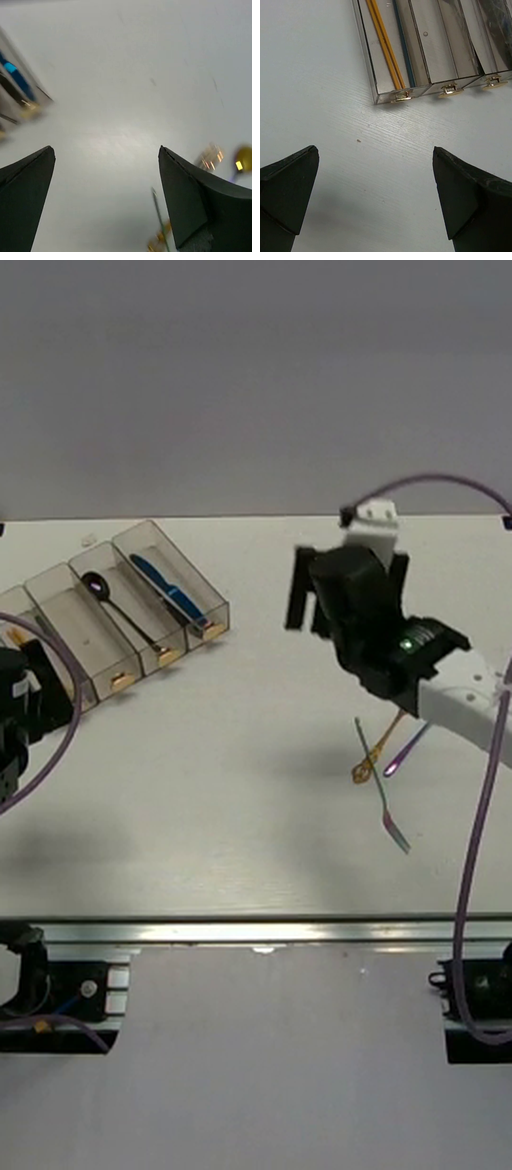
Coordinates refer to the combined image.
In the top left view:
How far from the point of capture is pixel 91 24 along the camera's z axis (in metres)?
0.443

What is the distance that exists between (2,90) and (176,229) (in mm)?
435

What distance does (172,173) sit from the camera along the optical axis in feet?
0.378

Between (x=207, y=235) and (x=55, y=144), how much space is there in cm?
34.5

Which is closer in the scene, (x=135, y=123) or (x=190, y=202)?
(x=190, y=202)

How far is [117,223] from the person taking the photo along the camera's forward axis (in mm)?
338

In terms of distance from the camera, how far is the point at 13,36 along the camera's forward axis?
448 millimetres

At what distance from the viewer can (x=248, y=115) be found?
1.228 ft

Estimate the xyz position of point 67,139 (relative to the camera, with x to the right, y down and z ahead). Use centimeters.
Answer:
(-10.9, 2.5, 38.0)

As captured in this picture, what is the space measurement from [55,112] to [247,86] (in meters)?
0.365

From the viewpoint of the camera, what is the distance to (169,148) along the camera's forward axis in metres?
0.366

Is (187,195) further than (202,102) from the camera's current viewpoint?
No

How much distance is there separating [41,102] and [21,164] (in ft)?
1.066

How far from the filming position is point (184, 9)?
440 millimetres

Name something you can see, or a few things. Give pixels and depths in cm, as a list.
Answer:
- purple-gold spoon (246,159): 35.5 cm

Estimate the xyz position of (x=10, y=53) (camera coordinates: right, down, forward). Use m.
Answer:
(-0.253, -0.158, 0.436)

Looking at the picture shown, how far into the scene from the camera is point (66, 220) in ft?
1.125

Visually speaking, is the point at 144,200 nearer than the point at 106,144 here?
Yes
